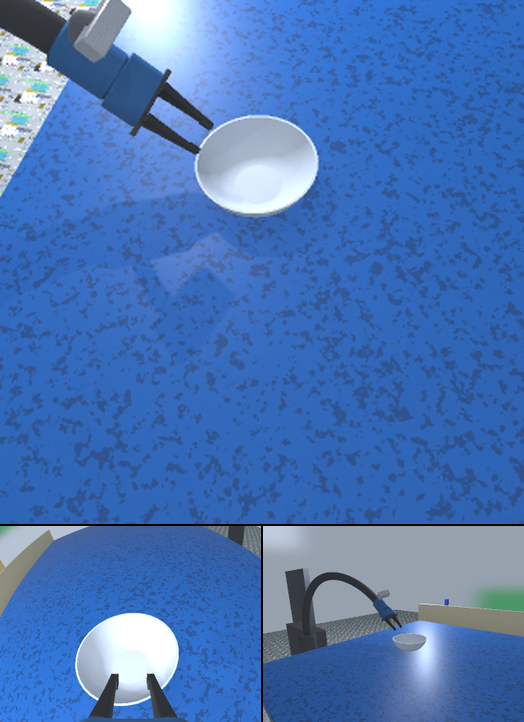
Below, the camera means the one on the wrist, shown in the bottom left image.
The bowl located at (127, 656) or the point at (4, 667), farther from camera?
The point at (4, 667).
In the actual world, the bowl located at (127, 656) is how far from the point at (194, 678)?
11.6 centimetres.
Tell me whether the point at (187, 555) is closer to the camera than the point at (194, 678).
No.
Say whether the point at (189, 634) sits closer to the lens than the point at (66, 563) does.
Yes.
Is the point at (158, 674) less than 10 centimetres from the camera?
No.
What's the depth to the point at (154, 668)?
23.5 centimetres.
